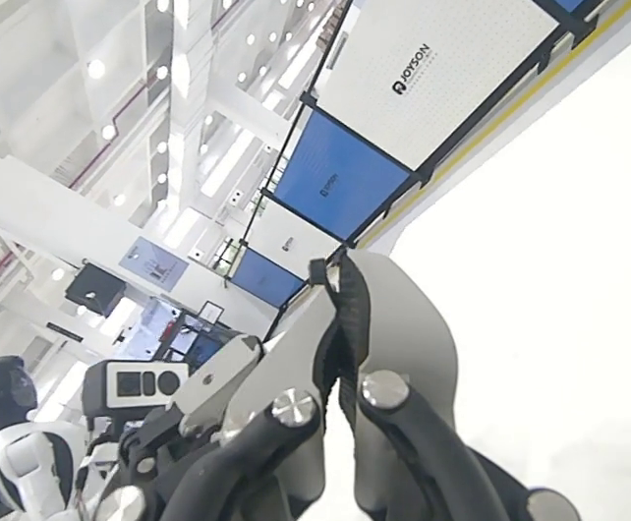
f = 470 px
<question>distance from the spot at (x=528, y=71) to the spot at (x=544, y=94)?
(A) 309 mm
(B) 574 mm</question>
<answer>A</answer>
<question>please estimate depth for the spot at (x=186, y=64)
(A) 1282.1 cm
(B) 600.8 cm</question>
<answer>B</answer>
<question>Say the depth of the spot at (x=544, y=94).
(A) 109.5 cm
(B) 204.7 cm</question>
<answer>B</answer>
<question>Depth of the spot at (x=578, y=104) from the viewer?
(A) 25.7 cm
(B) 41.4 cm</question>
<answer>B</answer>
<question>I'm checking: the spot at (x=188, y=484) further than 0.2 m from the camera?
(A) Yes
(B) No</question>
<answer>B</answer>
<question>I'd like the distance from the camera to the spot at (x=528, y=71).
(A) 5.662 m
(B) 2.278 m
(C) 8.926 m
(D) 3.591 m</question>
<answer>B</answer>
